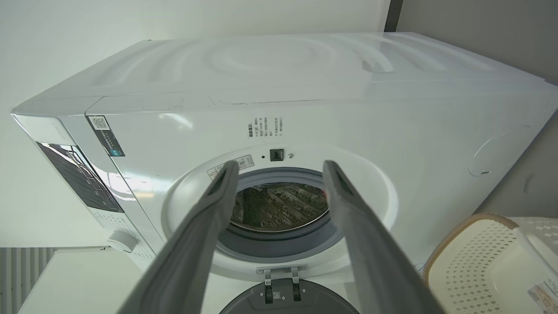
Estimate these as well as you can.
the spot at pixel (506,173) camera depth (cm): 41.8
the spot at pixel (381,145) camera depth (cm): 33.0
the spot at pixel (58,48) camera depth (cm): 69.3
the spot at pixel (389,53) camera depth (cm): 46.6
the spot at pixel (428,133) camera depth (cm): 32.4
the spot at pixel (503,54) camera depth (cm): 41.9
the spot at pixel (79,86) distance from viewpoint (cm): 33.4
